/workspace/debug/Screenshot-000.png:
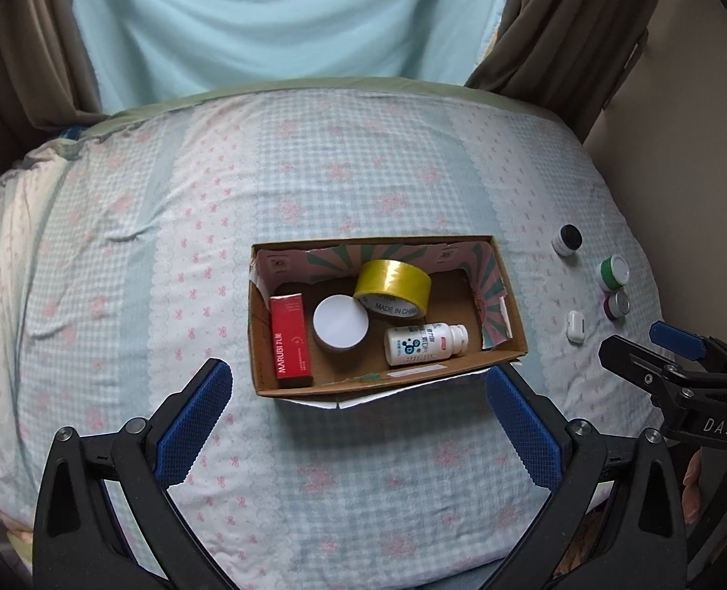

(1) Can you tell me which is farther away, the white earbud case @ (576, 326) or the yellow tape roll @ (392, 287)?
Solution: the white earbud case
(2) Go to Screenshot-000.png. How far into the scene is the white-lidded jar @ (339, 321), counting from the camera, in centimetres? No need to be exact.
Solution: approximately 37 cm
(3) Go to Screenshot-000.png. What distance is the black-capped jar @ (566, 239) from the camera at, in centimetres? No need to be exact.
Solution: approximately 48 cm
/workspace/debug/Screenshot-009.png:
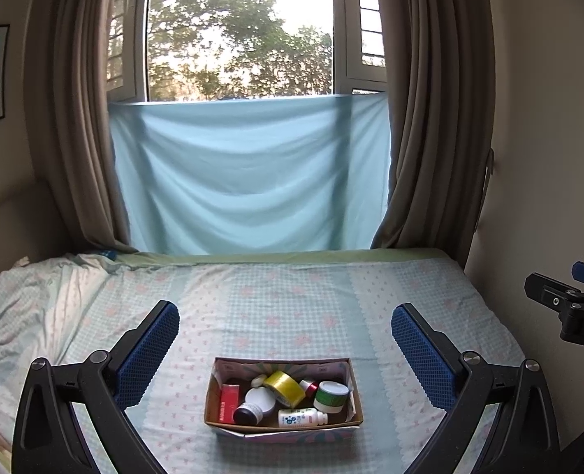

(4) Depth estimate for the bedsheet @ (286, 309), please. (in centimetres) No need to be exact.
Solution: approximately 78 cm
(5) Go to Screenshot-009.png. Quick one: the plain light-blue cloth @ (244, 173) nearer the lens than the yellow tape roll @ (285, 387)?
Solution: no
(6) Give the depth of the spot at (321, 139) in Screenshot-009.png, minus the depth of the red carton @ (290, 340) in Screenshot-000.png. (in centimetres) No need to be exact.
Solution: 66 cm
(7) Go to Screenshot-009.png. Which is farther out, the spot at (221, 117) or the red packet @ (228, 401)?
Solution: the spot at (221, 117)
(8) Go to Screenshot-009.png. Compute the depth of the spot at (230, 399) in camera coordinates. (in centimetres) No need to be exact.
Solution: approximately 48 cm
